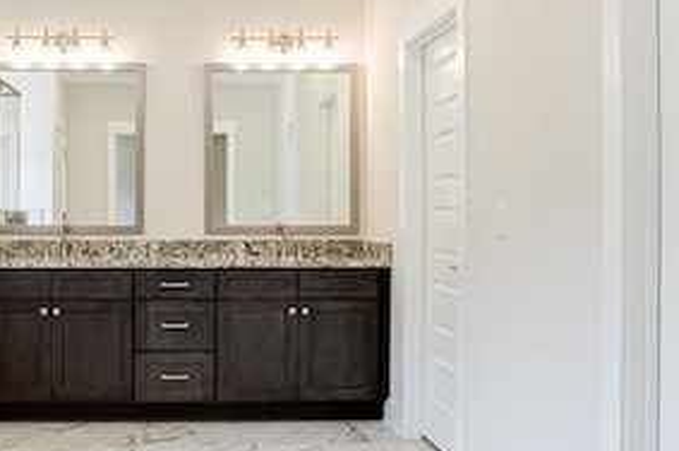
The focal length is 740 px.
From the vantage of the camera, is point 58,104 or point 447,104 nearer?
point 447,104

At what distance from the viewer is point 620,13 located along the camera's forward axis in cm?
209

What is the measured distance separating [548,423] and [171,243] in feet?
8.19

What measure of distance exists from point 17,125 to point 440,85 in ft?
7.91

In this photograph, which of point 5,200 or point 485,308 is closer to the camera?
point 485,308

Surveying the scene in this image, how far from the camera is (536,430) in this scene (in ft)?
8.46

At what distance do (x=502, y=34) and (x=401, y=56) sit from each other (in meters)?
1.14

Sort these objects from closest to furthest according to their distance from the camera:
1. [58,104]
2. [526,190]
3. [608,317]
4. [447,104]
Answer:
[608,317] < [526,190] < [447,104] < [58,104]

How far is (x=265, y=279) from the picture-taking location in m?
3.99

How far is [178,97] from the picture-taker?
14.3 feet

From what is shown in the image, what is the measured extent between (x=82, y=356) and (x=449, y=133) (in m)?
2.17

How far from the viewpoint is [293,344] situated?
4019 millimetres

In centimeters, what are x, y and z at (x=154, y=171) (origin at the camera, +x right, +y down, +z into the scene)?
(-112, -32, 431)

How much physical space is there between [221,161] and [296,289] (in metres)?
0.93

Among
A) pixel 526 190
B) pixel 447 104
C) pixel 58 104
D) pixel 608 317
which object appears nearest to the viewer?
pixel 608 317

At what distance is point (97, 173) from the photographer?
4.21 meters

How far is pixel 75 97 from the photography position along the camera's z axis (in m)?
4.21

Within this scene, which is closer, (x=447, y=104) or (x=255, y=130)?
(x=447, y=104)

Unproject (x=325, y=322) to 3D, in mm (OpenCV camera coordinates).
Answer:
(-103, 525, 4064)

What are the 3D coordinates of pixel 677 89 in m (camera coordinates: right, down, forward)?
(0.80, -0.33, 2.01)

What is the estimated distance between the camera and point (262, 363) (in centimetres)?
398

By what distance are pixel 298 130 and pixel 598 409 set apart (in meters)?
2.68

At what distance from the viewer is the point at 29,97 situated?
4139 millimetres
